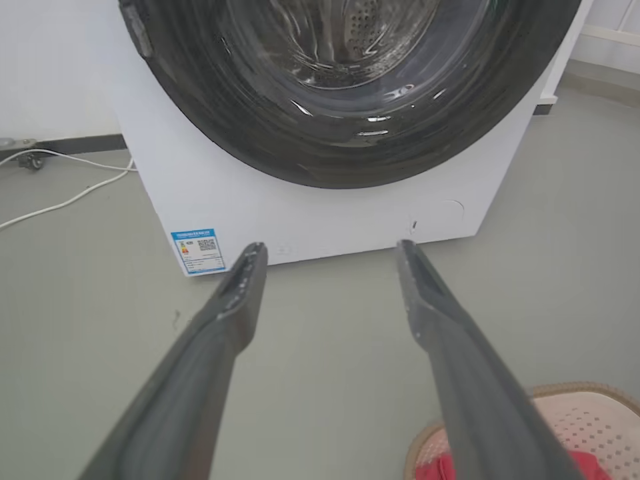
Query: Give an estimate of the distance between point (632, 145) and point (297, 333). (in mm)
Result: It comes to 1320 millimetres.
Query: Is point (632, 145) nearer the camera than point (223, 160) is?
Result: No.
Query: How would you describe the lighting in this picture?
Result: Bright, soft and fairly even.
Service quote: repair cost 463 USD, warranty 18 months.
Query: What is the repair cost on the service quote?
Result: The repair cost is 463 USD.
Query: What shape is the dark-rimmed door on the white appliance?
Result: The door is round.
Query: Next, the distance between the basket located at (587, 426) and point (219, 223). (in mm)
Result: It comes to 589 millimetres.
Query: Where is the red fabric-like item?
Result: It is inside the pink basket with holes in its side.
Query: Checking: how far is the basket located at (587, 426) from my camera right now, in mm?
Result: Roughly 376 millimetres.
